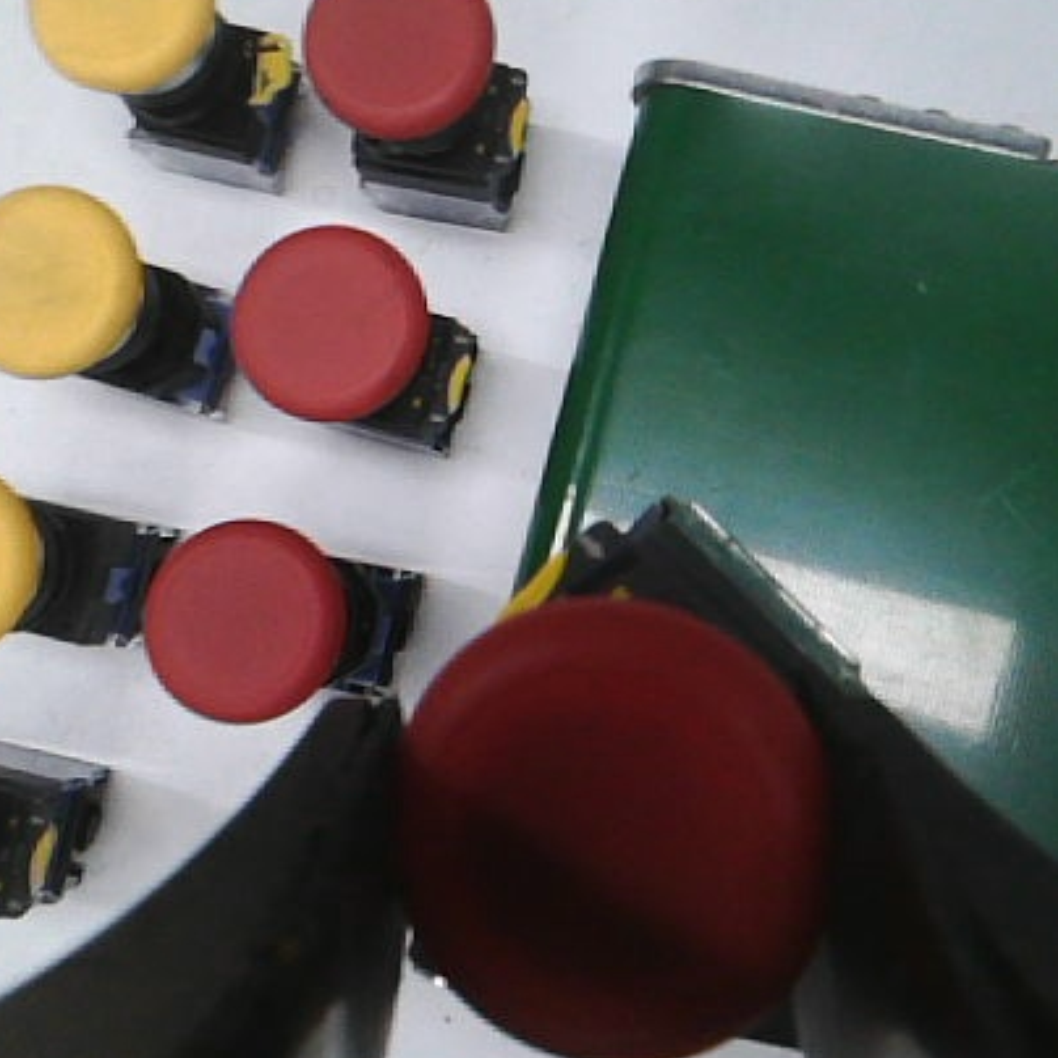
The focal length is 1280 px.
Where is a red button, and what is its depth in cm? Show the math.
Position in the image: (616, 823)
Edge pixels: (399, 831), (826, 831)
Size in pixels = 826 - 399 = 427 px
Physical size ≈ 3.6 cm
Depth = focal length * physical size / size in pixels = 1280 * 3.6 / 427 = 10.8 cm
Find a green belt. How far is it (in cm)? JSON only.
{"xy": [1012, 498], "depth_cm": 24.2}
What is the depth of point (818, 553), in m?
0.243
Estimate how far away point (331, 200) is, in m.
0.326
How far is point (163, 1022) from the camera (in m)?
0.067
